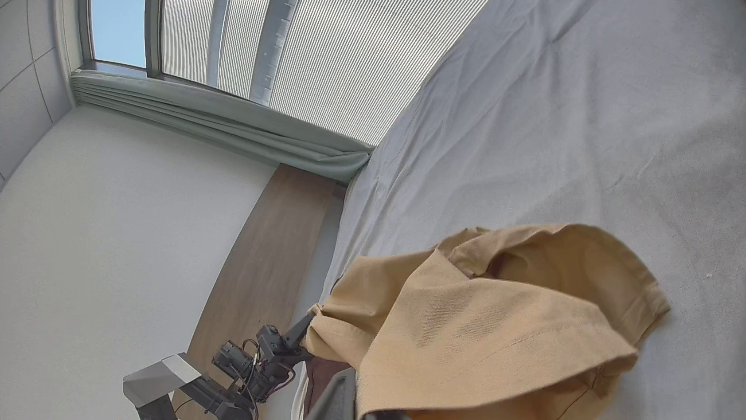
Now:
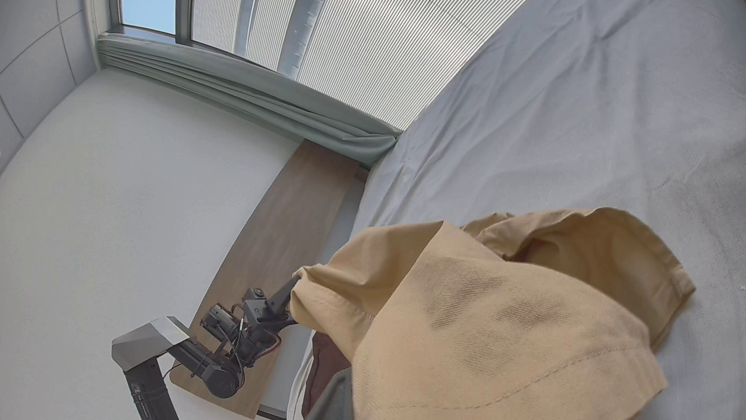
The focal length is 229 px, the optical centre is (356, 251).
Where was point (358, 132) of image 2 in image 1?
[332, 152]
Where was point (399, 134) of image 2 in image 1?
[371, 150]
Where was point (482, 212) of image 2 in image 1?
[449, 225]
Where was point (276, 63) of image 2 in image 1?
[248, 88]
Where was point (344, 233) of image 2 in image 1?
[327, 253]
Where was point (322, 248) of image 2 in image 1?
[308, 268]
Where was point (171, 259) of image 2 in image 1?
[160, 293]
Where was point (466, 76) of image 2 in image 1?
[430, 88]
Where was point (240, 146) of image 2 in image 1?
[218, 175]
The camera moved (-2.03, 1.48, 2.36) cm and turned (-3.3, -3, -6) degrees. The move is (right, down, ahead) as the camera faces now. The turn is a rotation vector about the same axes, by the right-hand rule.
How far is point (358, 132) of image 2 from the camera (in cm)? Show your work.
In image 1: (332, 152)
Lens distortion: small
Without the rotation = (332, 152) rotated by (3.3, 3, 6) degrees = (355, 135)
Disparity in x = 355 - 358 = -3 px, too small to triangulate
Depth ≈ 121.7 cm
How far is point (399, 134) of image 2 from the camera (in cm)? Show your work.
In image 1: (371, 150)
Lens distortion: too large to triangulate
Depth ≈ 121.5 cm
